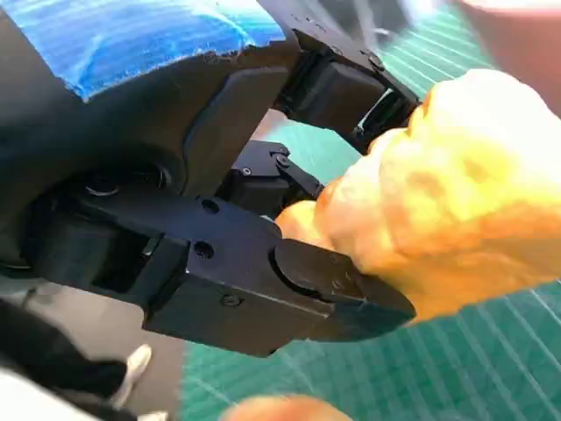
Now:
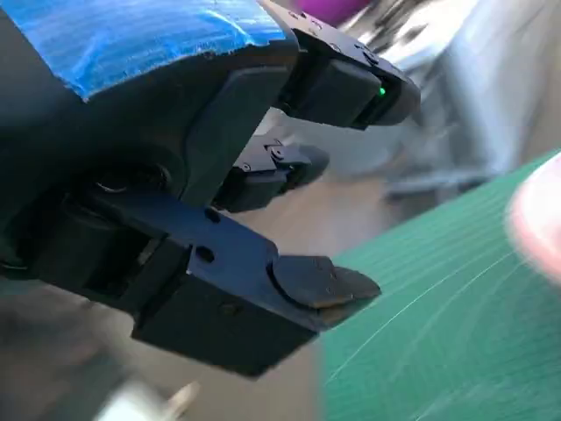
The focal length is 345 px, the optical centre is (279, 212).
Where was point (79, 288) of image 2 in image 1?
on the gripper
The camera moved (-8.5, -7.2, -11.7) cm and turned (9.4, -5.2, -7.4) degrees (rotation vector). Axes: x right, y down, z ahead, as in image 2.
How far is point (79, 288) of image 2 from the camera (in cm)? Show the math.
In image 1: it moves with the camera, so can't triangulate
Estimated depth ≈ 6.4 cm
